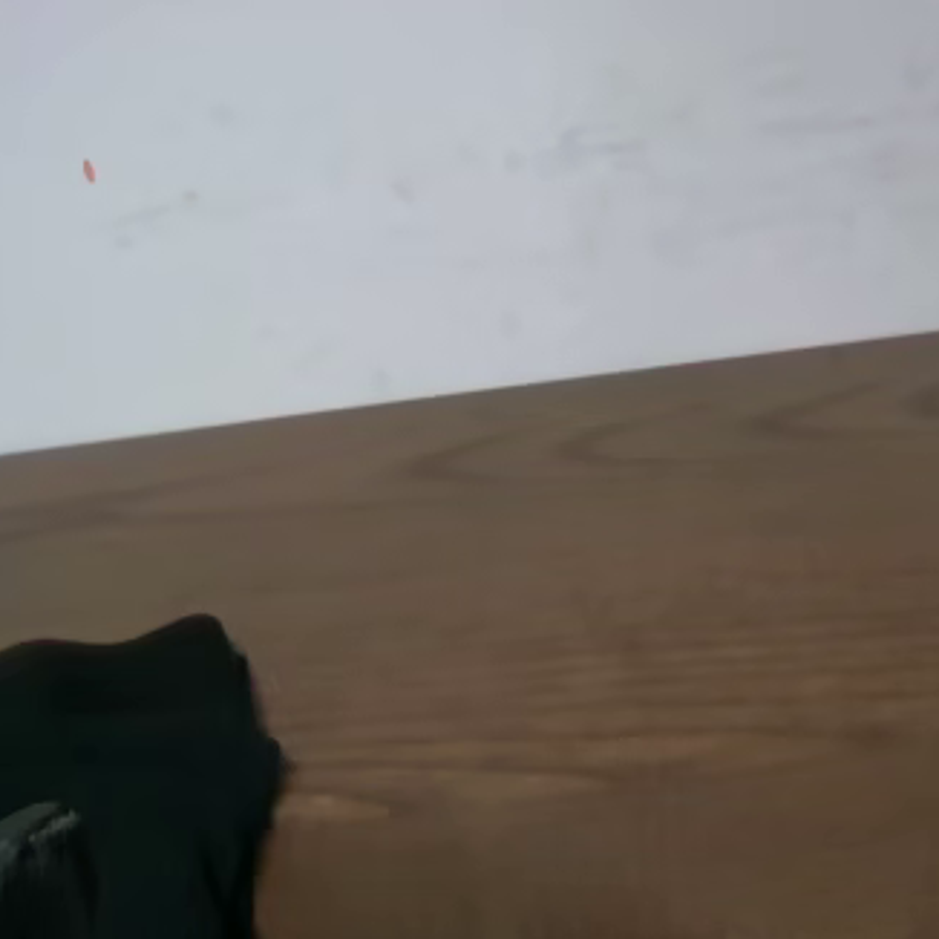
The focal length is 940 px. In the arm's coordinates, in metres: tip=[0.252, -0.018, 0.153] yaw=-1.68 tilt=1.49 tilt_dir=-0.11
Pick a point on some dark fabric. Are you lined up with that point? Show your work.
Dark fabric: at (102, 730)
Spot straight below the gripper: below the picture
Gap right in the picture ≈ -0.156 m
Gap up in the picture ≈ 0.168 m
Picture right, in the arm's axes = (cos(yaw), sin(yaw)) = (cos(-1.68), sin(-1.68)) = (-0.109, -0.994)
Picture up, in the arm's axes = (-sin(yaw), cos(yaw)) = (0.994, -0.109)
Move = gap right × picture right + gap up × picture up = -0.156 × (-0.109, -0.994) + 0.168 × (0.994, -0.109) = (0.184, 0.137) m
Goal = tip + move = (0.252, -0.018) + (0.184, 0.137) = (0.436, 0.119) m
Distance to move = √(0.184² + 0.137²) = 0.229 m
Lined up (within 0.02 m)? 0.229 ≥ 0.02, so no
